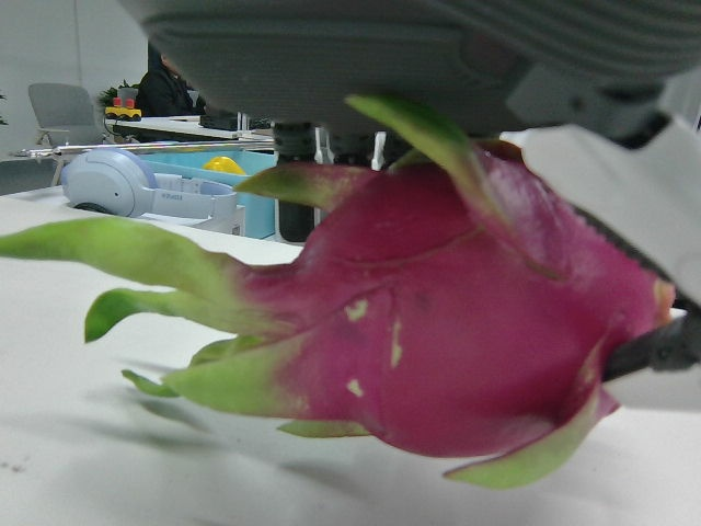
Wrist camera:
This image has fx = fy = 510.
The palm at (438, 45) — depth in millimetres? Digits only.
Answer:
73
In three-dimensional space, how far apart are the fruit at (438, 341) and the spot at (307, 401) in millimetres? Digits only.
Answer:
39
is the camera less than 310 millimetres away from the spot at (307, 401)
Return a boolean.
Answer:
True
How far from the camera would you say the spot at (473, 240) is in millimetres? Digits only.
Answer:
116
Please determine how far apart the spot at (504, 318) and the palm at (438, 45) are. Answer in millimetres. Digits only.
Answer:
65
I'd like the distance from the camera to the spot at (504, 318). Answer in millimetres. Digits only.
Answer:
115
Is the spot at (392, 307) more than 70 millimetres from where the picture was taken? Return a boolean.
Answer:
True
